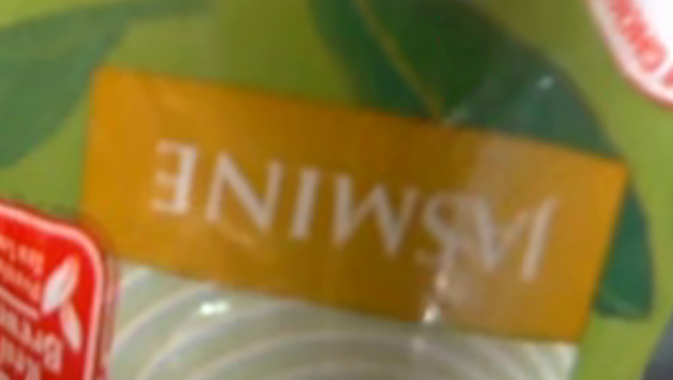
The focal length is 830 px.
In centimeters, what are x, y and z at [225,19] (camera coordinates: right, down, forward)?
(-0.7, -1.1, 5.3)

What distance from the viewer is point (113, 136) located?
55 millimetres

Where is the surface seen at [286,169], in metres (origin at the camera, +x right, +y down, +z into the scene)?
(-0.003, -0.001, 0.053)

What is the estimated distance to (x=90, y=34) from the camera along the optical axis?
55 mm

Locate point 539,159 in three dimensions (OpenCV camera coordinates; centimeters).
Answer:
(1.3, -0.2, 5.7)

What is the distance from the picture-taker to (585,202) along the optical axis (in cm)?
5.8

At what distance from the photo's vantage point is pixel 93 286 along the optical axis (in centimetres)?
5.5

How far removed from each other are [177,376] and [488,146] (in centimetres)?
2.5

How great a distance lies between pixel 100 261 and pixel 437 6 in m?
0.027

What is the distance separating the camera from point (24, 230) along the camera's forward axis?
0.058 metres

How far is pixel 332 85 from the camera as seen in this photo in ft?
0.176

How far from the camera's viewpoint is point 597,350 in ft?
0.202

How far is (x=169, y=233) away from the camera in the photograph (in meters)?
0.054

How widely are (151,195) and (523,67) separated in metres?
0.025

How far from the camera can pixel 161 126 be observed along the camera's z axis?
54mm

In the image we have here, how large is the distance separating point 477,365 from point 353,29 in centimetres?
2.3
